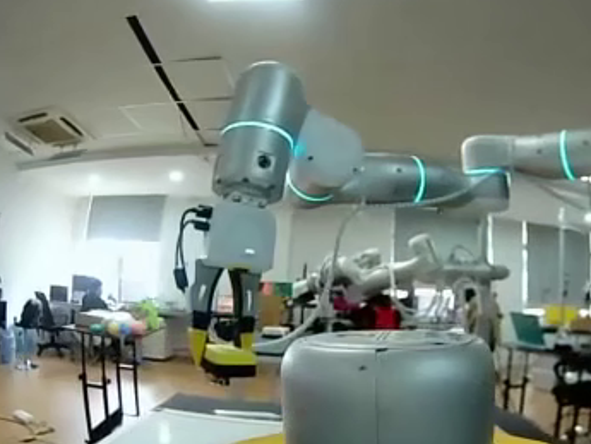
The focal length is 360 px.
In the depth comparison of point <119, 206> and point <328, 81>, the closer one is point <328, 81>.
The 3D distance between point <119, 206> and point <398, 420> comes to five hundred fifty-three centimetres.
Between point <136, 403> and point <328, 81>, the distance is two hundred eighty-six centimetres.
